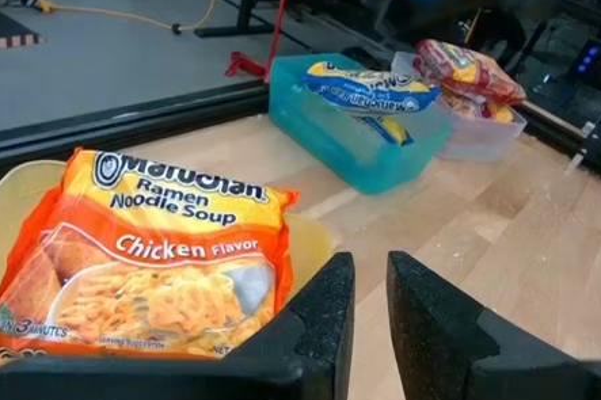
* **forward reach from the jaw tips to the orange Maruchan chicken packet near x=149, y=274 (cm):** 8.1
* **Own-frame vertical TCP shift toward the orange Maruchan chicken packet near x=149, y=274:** down
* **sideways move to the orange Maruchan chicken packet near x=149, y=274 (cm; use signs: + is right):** -9.3
